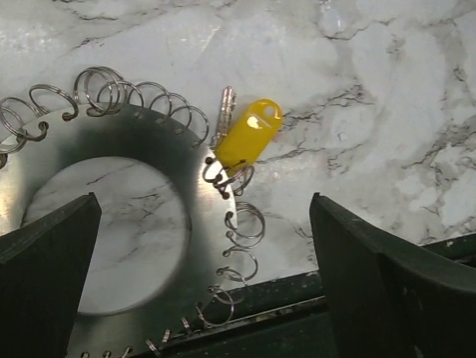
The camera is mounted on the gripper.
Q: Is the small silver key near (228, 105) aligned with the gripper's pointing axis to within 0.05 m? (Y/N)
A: Y
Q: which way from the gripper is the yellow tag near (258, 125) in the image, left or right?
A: right
